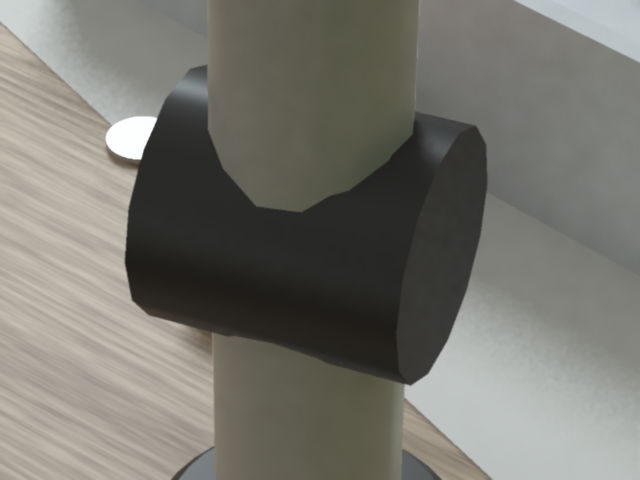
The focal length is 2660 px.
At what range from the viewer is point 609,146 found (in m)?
0.800

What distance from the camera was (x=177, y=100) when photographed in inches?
23.95

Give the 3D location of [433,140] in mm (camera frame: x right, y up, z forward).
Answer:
(25, 22, 597)

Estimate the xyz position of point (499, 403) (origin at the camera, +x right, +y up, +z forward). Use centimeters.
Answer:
(5.2, -4.7, 76.9)

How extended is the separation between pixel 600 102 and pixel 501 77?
3.9 centimetres

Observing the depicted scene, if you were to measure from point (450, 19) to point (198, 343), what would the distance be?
13.0 cm

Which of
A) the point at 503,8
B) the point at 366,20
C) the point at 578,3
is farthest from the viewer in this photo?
the point at 578,3

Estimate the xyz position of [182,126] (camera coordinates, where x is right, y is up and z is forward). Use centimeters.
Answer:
(-3.1, 2.6, 60.4)

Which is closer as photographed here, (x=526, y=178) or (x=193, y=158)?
(x=193, y=158)

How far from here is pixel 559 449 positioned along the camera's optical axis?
0.753 m

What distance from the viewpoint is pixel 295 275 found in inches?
23.37

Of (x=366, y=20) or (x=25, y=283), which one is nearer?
(x=366, y=20)

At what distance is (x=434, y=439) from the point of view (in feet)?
2.484

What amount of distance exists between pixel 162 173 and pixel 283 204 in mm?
30

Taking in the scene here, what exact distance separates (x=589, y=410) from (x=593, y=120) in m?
0.091

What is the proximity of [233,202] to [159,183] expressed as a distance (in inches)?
0.72

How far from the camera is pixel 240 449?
2.110ft

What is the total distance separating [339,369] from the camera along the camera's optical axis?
62.1 centimetres

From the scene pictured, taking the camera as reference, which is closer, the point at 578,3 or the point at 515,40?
the point at 515,40

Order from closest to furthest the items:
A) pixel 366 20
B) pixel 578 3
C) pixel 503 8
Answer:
pixel 366 20 < pixel 503 8 < pixel 578 3

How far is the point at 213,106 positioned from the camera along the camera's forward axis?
595mm

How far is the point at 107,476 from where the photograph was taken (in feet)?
2.439

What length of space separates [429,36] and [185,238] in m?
0.252
